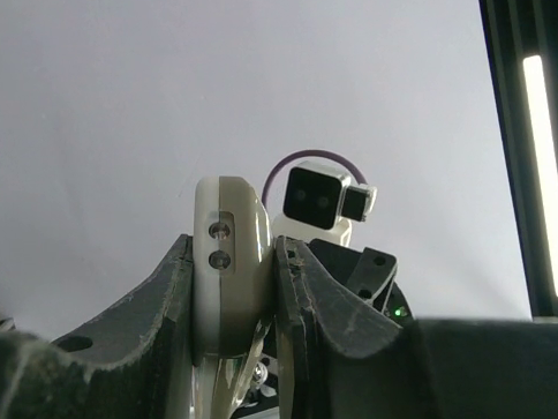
What distance separates the point at (102, 203) from the camera? Roughly is fine.
The camera is 31 inches from the point at (102, 203).
Report the depth value at the point at (417, 112). Roughly is fine.
The point at (417, 112) sits about 36 inches away.
Which one is deeper in the image, the point at (262, 92) or the point at (553, 149)?
Looks like the point at (553, 149).
Of the point at (38, 122) and the point at (556, 222), which one is farther from the camera?
The point at (556, 222) is further.
